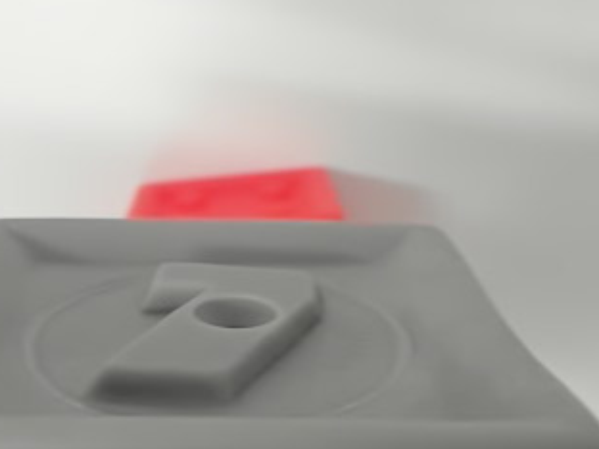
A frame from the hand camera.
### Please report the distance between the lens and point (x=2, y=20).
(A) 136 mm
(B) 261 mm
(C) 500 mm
B

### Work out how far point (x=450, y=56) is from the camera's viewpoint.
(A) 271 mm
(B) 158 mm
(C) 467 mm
A

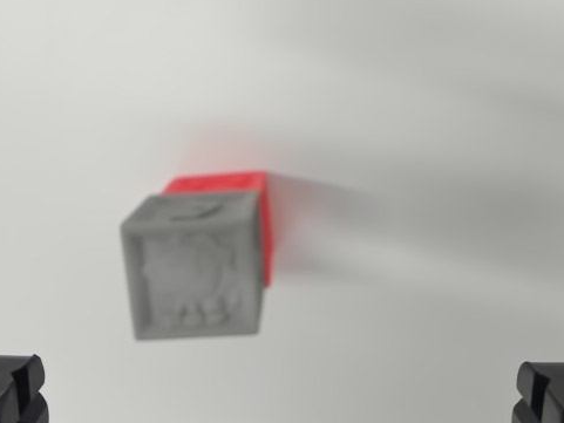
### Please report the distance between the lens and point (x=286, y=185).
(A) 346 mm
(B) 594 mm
A

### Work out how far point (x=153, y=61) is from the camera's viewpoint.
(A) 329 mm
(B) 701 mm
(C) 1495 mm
A

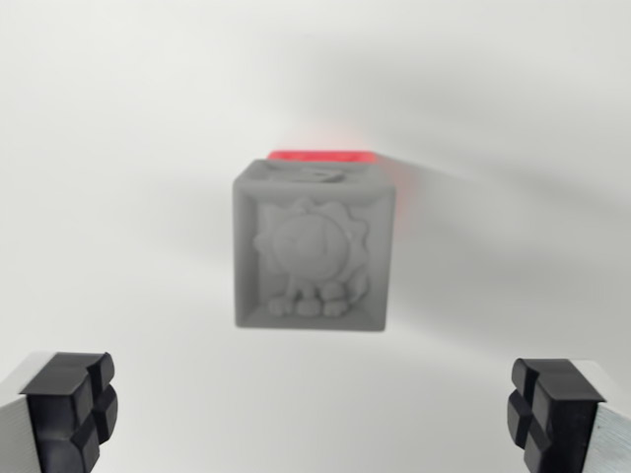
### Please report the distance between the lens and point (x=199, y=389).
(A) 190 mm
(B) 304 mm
B

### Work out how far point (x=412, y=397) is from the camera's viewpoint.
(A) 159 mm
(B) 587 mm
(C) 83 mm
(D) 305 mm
D

